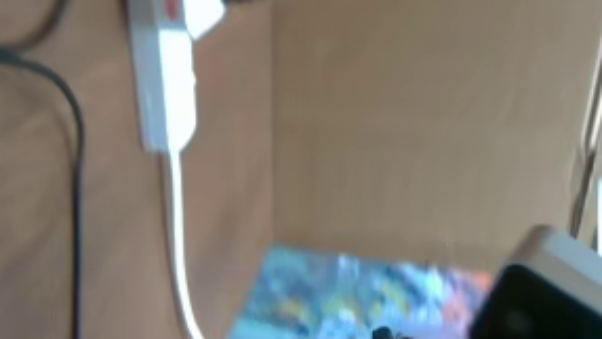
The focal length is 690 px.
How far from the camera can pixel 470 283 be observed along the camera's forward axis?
3.363 feet

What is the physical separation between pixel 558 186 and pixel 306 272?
0.408m

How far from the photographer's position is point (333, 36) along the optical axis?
0.890 m

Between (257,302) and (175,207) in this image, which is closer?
(175,207)

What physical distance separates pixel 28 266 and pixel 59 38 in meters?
0.135

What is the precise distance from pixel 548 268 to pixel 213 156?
56.2cm

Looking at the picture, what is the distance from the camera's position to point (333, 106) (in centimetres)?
93.4

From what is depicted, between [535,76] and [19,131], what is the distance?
2.173 feet

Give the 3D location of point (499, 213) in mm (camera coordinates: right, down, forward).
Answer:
(284, 63, 960)

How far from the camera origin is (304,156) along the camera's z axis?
0.980m

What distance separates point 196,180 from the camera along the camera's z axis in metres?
0.683

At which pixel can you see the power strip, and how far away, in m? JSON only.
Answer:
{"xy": [165, 47], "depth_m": 0.509}

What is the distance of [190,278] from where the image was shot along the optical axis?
2.282ft

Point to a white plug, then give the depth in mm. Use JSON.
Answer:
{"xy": [201, 1], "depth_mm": 484}

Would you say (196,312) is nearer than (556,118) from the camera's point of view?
Yes

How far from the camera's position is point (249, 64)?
814 millimetres

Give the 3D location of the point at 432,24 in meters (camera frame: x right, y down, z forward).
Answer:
(0.169, -0.185, 0.855)

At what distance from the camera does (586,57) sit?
833 mm

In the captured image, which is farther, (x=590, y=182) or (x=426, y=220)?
(x=426, y=220)
